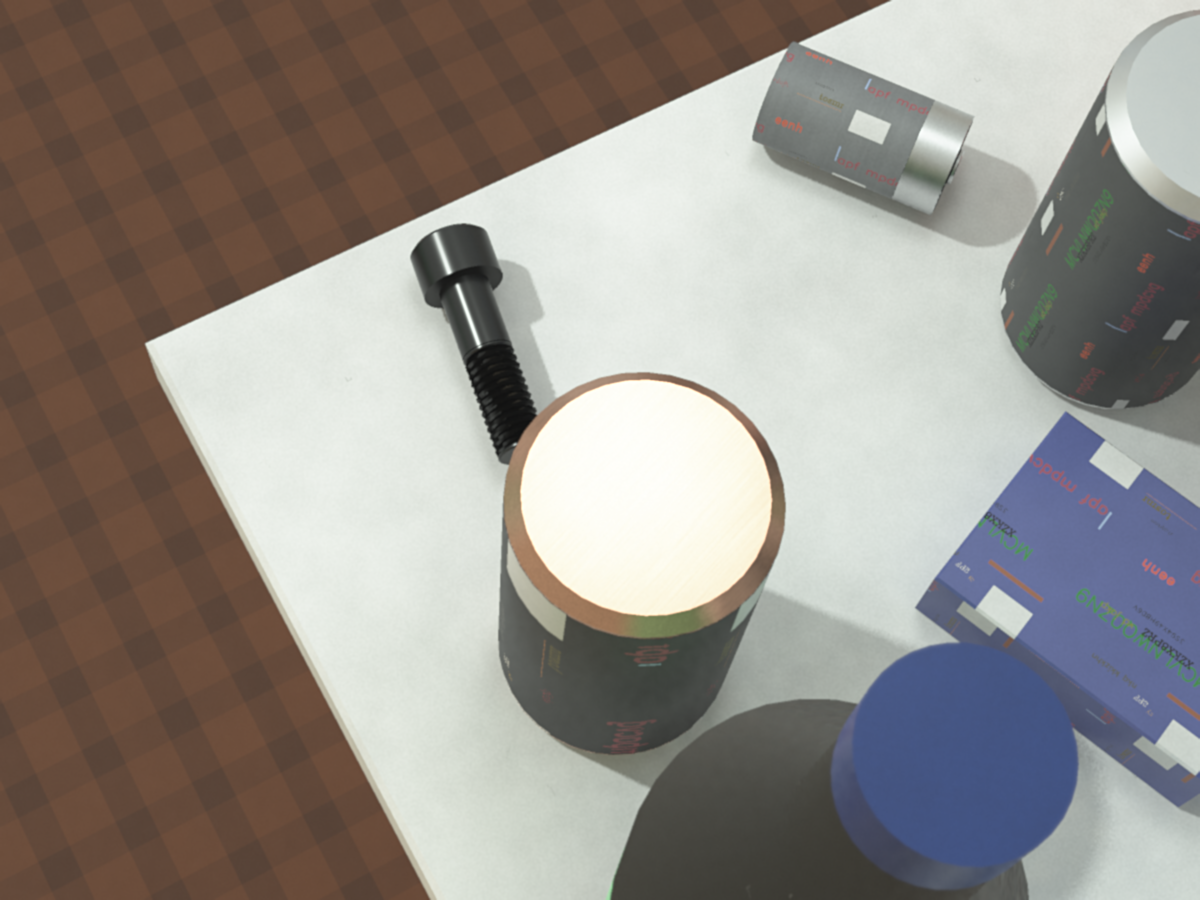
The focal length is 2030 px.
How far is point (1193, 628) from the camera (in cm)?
56.4
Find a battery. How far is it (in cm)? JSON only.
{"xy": [862, 128], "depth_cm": 61.6}
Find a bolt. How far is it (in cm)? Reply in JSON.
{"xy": [477, 326], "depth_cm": 59.5}
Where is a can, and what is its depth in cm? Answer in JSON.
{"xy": [632, 558], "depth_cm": 46.3}
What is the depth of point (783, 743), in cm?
35.1
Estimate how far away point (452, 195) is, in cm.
154.1
